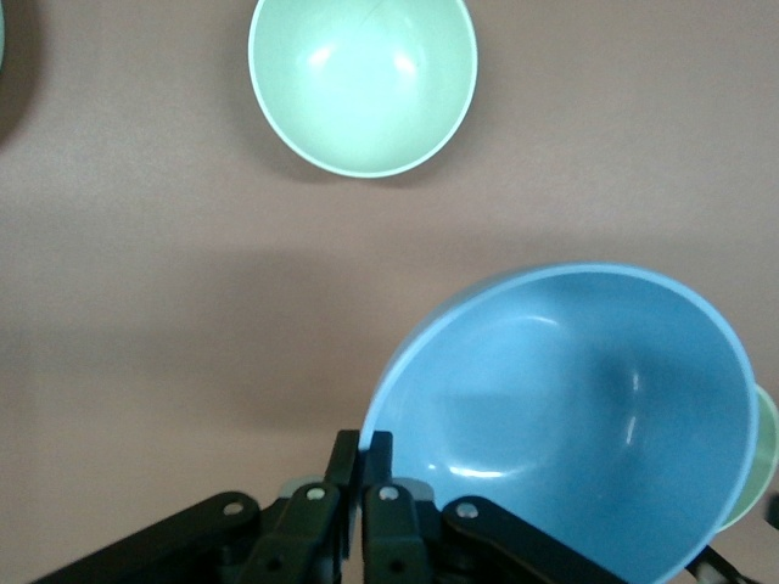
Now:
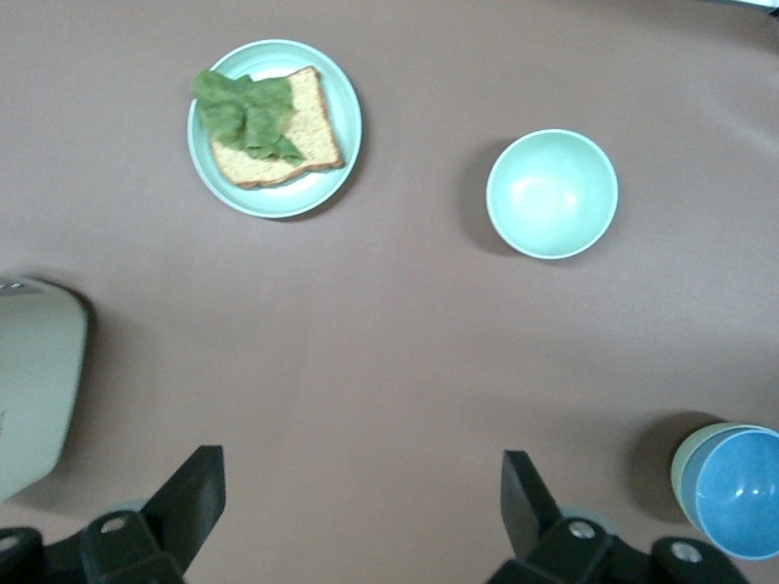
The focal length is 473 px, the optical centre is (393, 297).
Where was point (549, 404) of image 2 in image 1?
hidden
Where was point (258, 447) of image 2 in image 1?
out of view
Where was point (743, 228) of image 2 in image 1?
[668, 87]
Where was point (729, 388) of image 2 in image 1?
hidden
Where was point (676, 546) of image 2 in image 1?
on the gripper
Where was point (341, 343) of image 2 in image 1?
[79, 373]
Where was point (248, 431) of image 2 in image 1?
out of view
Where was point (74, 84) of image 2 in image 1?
out of view
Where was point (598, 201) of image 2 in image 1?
[448, 65]
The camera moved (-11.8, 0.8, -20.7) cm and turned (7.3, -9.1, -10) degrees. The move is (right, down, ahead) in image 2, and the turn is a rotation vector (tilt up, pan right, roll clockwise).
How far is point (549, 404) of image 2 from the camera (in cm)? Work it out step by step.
In image 1: hidden, so can't triangulate
Estimated depth ≈ 56.1 cm
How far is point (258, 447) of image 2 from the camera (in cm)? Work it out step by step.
In image 1: out of view, so can't triangulate
Estimated depth ≈ 58.1 cm
